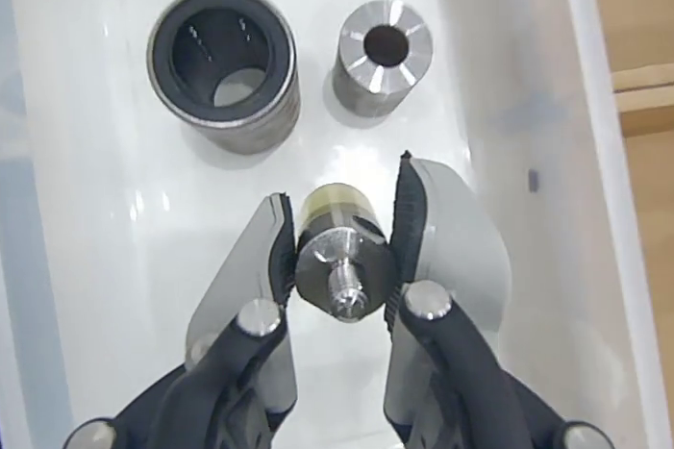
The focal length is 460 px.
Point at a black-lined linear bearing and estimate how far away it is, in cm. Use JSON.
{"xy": [220, 70], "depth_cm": 21.2}
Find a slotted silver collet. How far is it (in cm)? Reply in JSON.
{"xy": [383, 60], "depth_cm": 19.5}
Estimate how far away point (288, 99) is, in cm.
17.5
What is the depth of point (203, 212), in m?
0.225
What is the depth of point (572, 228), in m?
0.164
